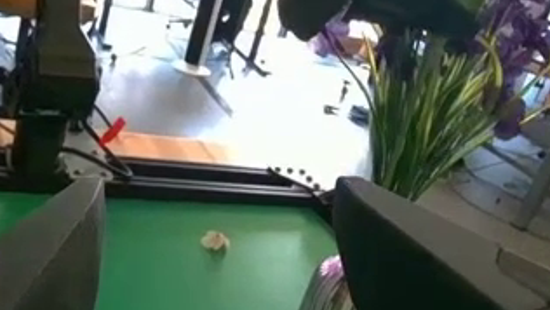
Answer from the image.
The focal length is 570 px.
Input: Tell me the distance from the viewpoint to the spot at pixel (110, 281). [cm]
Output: 50.4 centimeters.
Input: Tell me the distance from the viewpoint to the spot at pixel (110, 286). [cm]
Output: 49.7 centimeters.
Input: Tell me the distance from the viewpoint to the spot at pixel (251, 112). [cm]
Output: 371.6 centimeters.
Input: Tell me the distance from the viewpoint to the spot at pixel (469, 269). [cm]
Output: 7.7 centimeters.
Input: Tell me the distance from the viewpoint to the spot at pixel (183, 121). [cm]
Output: 320.1 centimeters.
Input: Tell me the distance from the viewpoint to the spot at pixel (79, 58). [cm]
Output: 54.8 centimeters.
